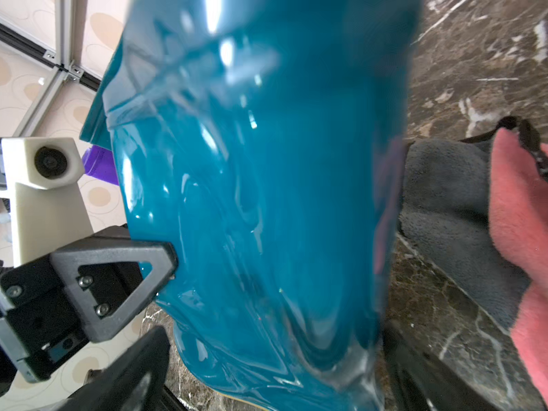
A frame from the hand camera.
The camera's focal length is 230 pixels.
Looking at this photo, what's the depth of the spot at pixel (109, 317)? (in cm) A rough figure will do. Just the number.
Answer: 15
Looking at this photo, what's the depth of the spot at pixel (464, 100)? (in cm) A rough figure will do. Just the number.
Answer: 23
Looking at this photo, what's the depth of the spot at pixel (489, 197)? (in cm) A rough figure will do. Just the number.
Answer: 16
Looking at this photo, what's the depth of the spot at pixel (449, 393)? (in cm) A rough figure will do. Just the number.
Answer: 6
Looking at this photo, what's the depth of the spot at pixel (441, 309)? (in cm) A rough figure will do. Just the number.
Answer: 19
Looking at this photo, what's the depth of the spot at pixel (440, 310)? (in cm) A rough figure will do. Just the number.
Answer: 19
